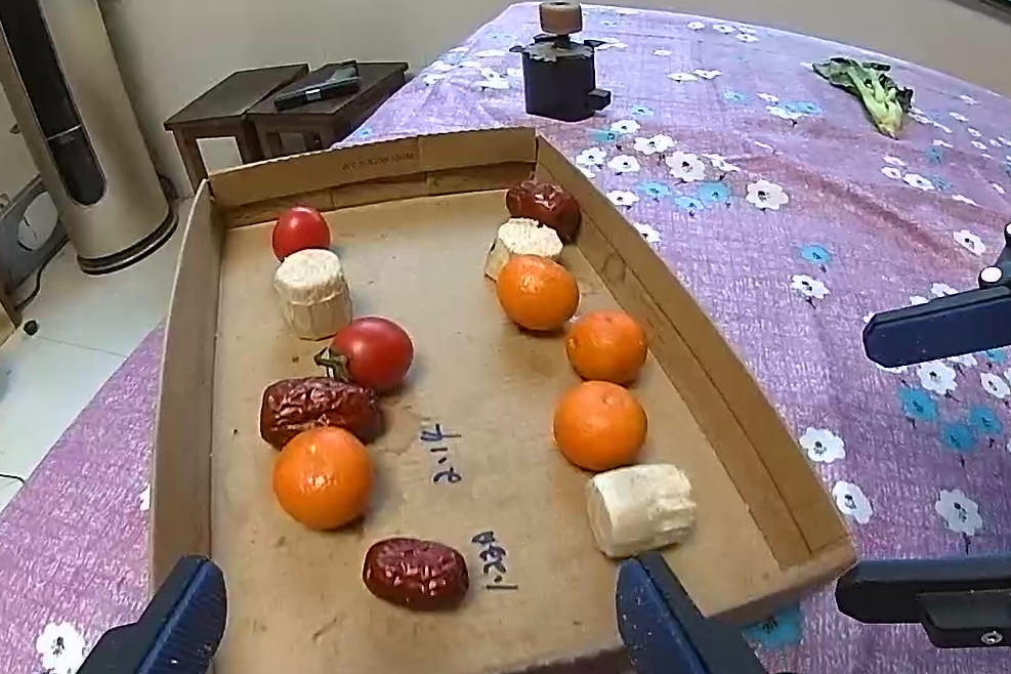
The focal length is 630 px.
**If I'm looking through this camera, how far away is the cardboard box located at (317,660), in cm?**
Approximately 18.1 cm.

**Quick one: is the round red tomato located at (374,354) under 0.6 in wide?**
No.

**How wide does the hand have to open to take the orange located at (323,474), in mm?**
Close to 32 mm.

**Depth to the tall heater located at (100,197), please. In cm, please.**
170.7 cm, roughly.

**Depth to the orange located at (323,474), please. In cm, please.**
Looks like 19.8 cm.

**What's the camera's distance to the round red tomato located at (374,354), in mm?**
That's 237 mm.

